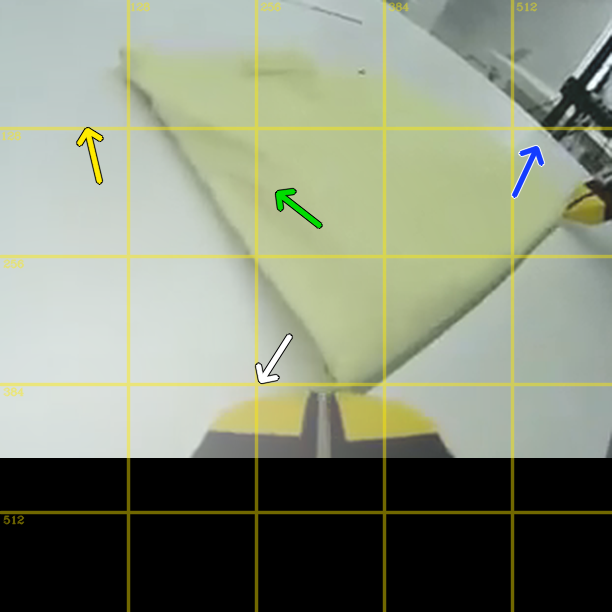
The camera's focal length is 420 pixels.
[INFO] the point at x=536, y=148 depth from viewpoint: 0.593 m
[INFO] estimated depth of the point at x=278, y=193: 0.187 m
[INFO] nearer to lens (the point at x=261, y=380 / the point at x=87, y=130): the point at x=261, y=380
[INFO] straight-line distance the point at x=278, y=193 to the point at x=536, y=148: 0.572 m
